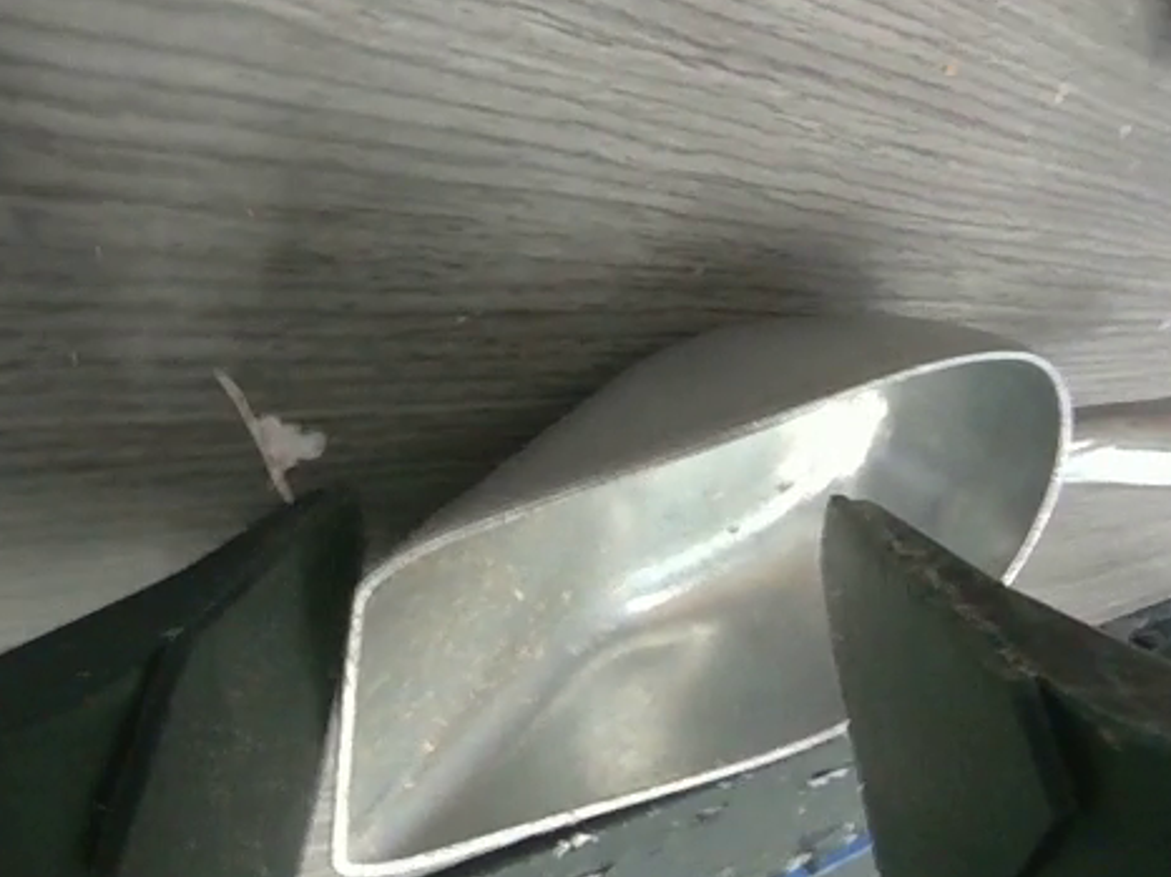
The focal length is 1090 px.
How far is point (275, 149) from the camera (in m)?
0.12
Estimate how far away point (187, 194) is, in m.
0.11
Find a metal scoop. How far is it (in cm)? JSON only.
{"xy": [586, 644], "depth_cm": 19.1}
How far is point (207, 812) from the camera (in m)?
0.09
